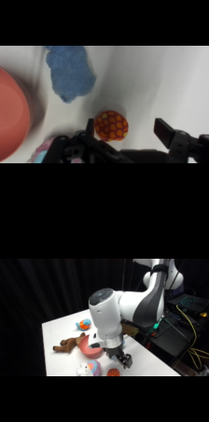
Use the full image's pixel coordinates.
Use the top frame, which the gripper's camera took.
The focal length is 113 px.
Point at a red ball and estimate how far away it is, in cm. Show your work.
Pixel: (111, 125)
Opposite edges: (111, 110), (111, 140)
Span in pixels = 140 - 110 = 30 px
Physical span ≈ 5.4 cm
Depth = focal length · physical span / span in pixels = 113 · 5.4 / 30 = 20.3 cm
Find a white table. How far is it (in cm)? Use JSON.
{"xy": [154, 79], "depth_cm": 25.5}
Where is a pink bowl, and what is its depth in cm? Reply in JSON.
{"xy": [11, 114], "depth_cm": 22.1}
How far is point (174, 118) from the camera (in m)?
0.28
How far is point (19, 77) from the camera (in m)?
0.22
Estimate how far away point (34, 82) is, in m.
0.22
